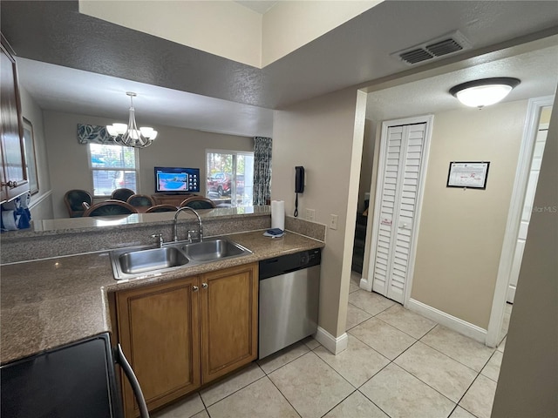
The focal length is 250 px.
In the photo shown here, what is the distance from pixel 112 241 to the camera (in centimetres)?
171

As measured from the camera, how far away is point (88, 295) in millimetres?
1117

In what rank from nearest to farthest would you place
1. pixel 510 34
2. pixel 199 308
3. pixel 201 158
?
1. pixel 510 34
2. pixel 199 308
3. pixel 201 158

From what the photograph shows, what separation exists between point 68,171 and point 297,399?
573 centimetres

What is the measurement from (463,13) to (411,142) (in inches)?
70.4

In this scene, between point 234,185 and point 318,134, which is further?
point 234,185

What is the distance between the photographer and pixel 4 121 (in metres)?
1.09

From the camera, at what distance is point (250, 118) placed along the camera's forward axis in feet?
15.3

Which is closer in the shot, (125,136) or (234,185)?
(125,136)

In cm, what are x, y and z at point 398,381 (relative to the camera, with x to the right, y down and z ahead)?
(86, 125, 178)

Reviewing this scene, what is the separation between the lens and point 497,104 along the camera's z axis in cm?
204

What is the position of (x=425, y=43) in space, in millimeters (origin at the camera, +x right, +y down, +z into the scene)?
(696, -783, 1164)

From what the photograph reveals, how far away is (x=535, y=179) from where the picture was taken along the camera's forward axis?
2.60 metres

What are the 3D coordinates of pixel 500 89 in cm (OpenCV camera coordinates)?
(142, -76, 157)

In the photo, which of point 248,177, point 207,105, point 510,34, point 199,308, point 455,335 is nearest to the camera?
point 510,34

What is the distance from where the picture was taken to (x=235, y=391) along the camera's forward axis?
1.67 m

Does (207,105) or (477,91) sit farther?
(207,105)

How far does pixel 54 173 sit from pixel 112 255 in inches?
181

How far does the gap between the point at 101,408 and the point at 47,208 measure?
5.18m

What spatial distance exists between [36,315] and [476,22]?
2.11 m

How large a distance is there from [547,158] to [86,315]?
1755 millimetres

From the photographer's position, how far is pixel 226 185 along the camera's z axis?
7.17 meters

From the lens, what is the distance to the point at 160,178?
227 inches
